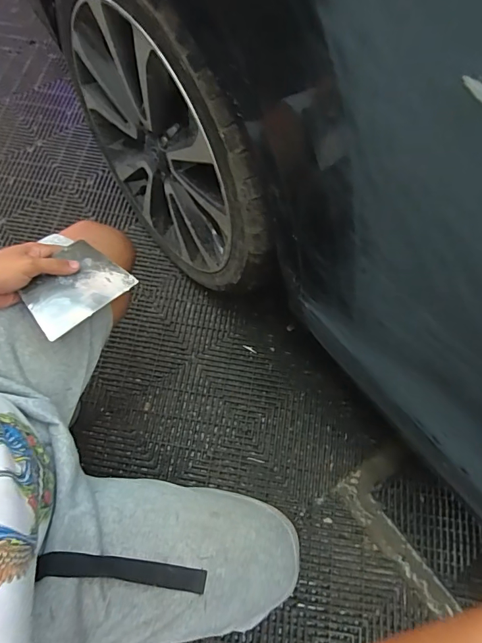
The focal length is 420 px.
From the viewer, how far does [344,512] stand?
2.814 feet

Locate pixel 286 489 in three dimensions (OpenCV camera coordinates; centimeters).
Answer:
(9.4, 35.2, 86.5)

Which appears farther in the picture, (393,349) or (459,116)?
(393,349)

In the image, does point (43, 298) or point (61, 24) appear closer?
point (43, 298)

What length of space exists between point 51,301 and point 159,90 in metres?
0.369

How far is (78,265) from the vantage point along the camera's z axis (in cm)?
57.0

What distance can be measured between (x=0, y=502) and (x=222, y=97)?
1.682ft

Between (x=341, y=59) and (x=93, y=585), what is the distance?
0.565 metres

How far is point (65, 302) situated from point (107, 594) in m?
0.356

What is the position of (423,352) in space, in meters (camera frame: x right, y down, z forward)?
(0.200, 0.035, 0.472)

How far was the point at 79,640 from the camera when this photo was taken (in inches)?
17.43

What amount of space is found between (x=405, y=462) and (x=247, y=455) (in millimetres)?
346

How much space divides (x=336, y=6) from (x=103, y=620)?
621mm

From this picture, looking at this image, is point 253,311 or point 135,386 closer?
point 135,386

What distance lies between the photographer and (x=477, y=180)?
0.304 m

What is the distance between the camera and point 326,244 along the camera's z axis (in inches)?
19.28

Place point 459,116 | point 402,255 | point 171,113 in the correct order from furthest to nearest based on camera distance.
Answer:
point 171,113 → point 402,255 → point 459,116

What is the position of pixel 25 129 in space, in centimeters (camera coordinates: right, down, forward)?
(-63.7, -56.2, 124.6)

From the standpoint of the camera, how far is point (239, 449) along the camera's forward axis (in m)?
0.898

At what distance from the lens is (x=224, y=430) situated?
912mm

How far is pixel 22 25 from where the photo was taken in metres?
1.482

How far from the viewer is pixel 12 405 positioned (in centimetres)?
52.5

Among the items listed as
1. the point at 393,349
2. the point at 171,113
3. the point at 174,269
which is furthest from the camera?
the point at 174,269
